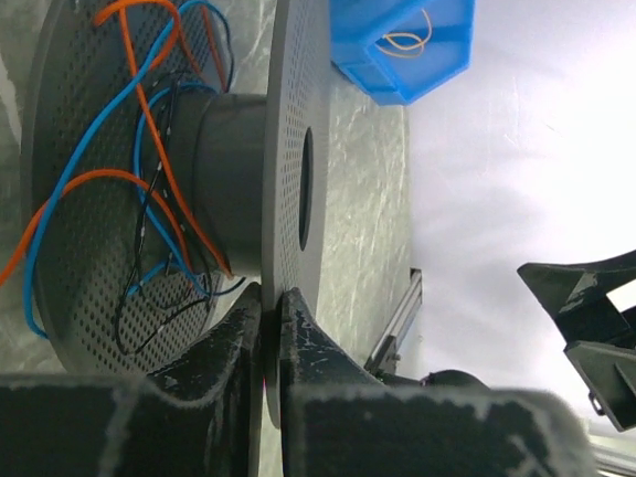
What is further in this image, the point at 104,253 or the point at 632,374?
the point at 632,374

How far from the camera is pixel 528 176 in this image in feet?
2.399

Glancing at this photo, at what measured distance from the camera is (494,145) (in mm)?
734

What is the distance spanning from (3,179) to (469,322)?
31.94 inches

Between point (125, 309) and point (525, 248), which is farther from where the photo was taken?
point (525, 248)

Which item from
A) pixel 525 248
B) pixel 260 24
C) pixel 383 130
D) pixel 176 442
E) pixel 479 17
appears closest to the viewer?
pixel 176 442

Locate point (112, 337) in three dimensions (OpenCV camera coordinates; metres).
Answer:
(-0.094, 0.045, 0.213)

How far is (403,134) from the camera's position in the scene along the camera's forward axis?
0.691 meters

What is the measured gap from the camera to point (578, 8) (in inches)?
24.75

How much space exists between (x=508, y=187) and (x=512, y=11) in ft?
0.819

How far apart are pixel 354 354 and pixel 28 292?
0.448m

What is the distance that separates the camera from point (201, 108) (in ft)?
0.778

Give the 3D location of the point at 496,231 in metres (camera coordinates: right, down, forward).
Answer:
(0.287, -0.012, 0.783)

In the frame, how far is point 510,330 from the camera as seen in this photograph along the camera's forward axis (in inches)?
33.00

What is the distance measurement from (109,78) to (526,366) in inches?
33.33

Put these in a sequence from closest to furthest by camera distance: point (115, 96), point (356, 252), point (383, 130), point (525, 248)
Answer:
point (115, 96), point (356, 252), point (383, 130), point (525, 248)

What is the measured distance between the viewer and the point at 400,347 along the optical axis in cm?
77.6

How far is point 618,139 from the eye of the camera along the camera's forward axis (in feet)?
2.184

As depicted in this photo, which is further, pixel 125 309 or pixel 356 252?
pixel 356 252

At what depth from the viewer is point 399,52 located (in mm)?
481

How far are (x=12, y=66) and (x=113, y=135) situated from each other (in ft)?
0.144

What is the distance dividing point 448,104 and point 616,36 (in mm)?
223

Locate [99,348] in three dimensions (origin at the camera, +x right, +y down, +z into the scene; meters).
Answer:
(-0.097, 0.049, 0.206)
